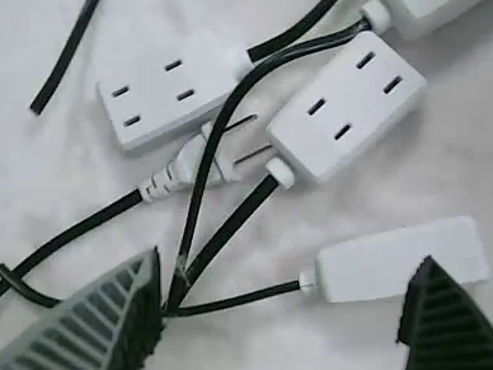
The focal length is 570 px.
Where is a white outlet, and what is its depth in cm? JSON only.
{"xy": [155, 97], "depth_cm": 20.7}
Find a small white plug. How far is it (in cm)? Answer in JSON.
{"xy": [372, 267], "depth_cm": 18.2}
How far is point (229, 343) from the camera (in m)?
0.214
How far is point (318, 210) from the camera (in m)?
0.208
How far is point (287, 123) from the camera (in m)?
0.190
